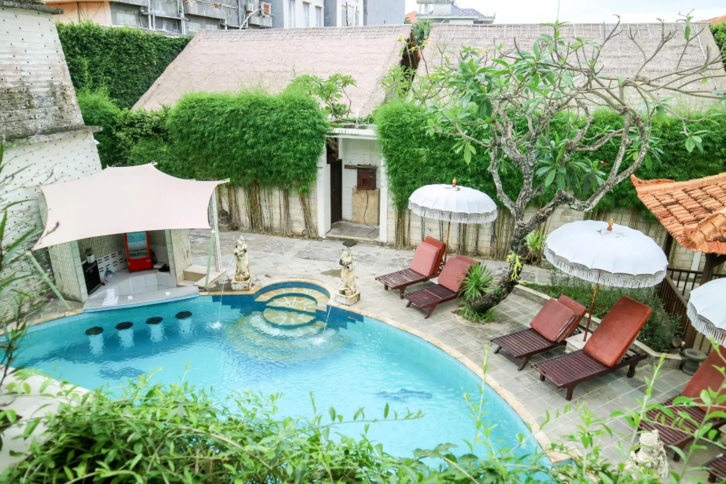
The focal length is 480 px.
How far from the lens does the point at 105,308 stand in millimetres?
11062

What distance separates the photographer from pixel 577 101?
326 inches

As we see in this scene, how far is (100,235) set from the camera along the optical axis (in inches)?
401

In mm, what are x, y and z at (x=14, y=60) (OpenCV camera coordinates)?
(-7756, -4030, 10688)

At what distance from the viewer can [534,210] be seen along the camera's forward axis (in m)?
13.6

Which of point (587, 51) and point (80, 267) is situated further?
point (587, 51)

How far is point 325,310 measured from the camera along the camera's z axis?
1135 cm

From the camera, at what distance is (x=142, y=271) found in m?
12.5

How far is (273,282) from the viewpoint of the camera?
12422 mm

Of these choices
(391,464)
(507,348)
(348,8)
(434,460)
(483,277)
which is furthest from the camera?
(348,8)

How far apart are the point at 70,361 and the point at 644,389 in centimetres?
1071

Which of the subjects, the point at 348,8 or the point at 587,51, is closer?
the point at 587,51

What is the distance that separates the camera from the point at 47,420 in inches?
109

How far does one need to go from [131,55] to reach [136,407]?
18.8 meters

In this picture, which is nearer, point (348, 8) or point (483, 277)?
point (483, 277)

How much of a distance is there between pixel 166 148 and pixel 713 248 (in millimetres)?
15025

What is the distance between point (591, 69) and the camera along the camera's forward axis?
25.2ft

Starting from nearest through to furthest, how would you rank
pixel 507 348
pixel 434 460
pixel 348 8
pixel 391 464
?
pixel 391 464 < pixel 434 460 < pixel 507 348 < pixel 348 8

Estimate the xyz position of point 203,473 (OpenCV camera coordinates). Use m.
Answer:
(-0.94, 1.37, 2.83)

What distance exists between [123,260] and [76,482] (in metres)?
11.0

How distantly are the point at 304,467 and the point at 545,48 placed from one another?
8489 mm

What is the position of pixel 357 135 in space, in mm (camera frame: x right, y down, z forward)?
(-167, -3238, 14531)

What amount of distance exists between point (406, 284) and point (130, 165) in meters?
10.1
